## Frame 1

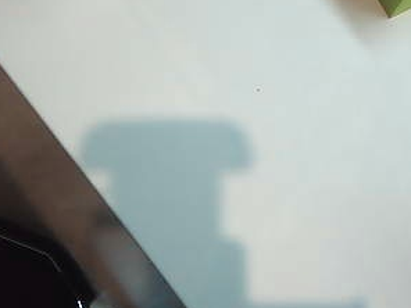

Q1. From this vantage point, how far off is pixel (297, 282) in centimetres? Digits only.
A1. 34.0

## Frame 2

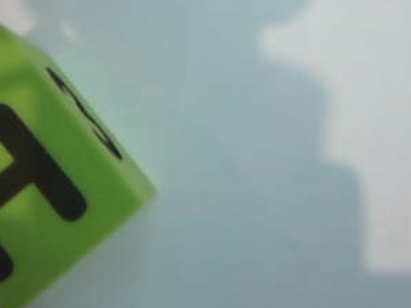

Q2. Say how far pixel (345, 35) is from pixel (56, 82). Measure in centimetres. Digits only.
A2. 8.8

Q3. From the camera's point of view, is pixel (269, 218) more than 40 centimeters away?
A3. nope

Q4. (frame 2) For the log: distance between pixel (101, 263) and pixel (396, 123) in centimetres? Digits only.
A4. 9.5

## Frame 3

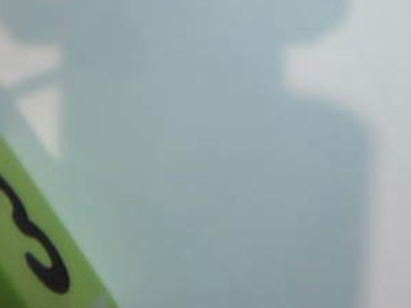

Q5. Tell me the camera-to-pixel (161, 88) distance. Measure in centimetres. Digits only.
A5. 15.2

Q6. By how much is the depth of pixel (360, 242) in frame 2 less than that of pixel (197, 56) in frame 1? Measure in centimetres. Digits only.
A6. 17.0

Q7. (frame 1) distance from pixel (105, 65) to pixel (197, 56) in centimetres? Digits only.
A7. 5.4

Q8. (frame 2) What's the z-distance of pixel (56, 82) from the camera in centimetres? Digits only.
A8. 15.2

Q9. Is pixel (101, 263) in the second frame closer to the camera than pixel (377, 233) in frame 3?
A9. nope

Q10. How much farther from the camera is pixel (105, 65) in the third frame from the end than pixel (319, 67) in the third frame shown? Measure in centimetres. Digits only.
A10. 20.5

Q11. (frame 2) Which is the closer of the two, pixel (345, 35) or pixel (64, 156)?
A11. pixel (64, 156)

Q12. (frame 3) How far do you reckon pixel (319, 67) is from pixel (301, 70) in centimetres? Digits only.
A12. 0.4

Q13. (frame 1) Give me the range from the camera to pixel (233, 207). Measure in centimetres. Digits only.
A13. 34.6

